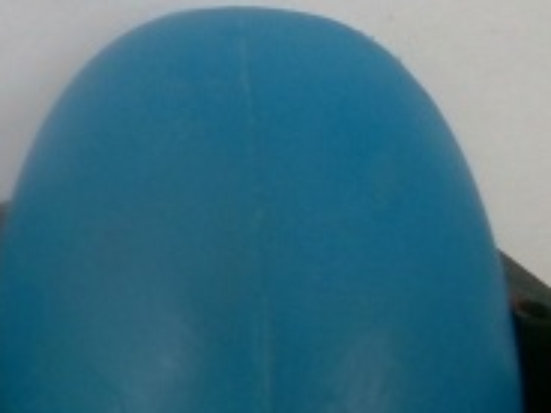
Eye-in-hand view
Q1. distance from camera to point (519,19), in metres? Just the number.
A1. 0.208

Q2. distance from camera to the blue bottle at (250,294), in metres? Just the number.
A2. 0.068

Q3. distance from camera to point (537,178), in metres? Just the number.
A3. 0.223

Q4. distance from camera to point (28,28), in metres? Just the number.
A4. 0.186

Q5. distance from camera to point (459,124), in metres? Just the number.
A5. 0.214

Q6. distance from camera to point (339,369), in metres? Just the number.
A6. 0.067

